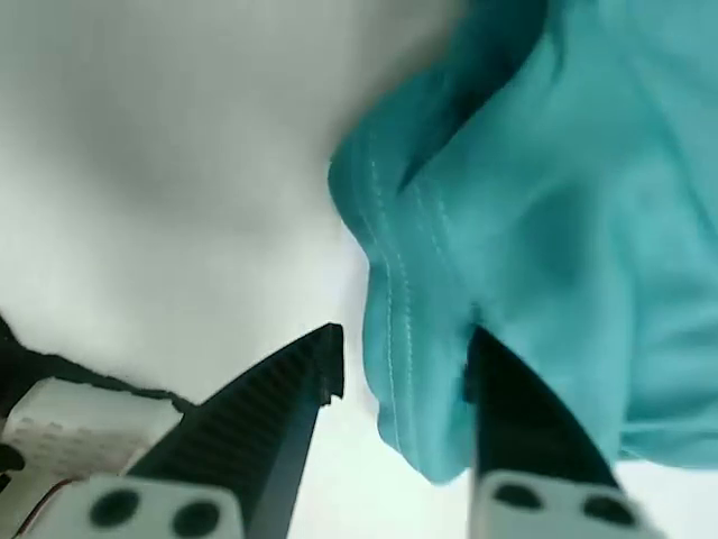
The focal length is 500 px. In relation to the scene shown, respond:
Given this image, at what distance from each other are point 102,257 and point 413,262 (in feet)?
0.318

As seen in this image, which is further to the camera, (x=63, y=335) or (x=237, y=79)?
(x=63, y=335)

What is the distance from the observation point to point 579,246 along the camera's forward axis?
0.125 metres

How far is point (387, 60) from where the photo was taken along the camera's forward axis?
0.371 feet

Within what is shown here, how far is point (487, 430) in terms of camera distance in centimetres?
9.2

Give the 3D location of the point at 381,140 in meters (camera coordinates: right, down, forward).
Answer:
(0.003, -0.031, 0.120)

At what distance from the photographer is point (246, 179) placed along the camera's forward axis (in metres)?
0.134

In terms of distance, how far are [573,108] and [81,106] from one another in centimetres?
12.1

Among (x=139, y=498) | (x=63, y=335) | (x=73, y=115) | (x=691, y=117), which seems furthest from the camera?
(x=63, y=335)

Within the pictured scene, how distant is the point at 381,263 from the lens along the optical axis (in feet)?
0.442

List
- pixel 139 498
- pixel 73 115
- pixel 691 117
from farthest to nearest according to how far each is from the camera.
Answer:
pixel 73 115
pixel 691 117
pixel 139 498

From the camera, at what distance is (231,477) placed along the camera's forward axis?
8.2 centimetres

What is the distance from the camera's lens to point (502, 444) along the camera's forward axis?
0.088m

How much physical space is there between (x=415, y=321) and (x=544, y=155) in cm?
5.4

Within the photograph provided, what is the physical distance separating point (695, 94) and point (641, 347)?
6.9 cm

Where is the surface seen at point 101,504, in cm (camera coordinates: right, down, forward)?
(-3.8, 3.3, 7.1)

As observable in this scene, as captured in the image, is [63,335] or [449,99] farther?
[63,335]

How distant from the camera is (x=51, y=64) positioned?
126mm

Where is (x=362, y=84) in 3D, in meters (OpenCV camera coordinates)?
(-0.002, -0.043, 0.117)

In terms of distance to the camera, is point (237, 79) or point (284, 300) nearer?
point (237, 79)

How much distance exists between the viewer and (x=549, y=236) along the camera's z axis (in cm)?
12.6

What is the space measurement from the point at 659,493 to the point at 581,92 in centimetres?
14.1
